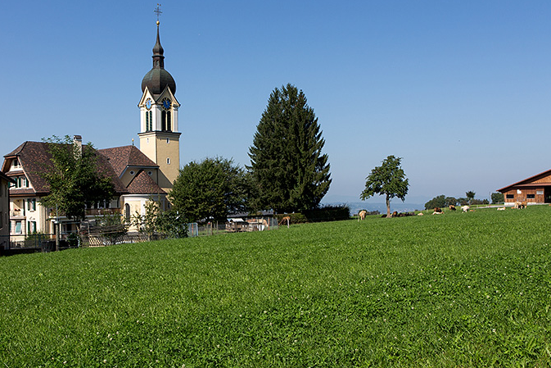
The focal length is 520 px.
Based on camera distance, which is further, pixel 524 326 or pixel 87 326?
pixel 87 326

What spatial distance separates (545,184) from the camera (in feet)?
210

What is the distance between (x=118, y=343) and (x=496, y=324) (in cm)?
624

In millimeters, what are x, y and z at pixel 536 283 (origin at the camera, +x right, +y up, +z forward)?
(5138, -1948, 10508)

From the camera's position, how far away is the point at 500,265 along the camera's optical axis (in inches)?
481

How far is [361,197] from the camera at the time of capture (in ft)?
235

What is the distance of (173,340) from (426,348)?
13.5 feet

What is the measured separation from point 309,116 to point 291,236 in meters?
40.4

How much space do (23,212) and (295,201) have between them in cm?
3051

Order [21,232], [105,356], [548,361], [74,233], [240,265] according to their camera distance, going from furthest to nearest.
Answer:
[21,232], [74,233], [240,265], [105,356], [548,361]

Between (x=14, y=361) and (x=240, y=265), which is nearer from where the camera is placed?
(x=14, y=361)

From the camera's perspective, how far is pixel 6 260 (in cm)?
2812

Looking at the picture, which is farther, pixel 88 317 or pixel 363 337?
pixel 88 317

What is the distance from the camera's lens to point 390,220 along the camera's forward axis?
3482 cm

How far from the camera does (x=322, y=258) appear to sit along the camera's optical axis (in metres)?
16.0

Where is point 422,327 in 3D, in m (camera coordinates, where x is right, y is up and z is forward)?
(2.40, -2.35, 8.73)

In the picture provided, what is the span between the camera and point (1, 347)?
931 centimetres

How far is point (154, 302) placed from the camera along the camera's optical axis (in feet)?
38.3

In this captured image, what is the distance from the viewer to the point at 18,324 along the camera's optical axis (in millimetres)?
10868

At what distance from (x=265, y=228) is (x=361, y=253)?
27.9 metres

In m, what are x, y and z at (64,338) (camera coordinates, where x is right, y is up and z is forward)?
(-3.84, -2.81, 9.48)

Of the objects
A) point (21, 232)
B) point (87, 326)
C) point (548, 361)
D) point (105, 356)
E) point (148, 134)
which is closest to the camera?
point (548, 361)

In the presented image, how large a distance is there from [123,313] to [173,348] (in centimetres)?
277
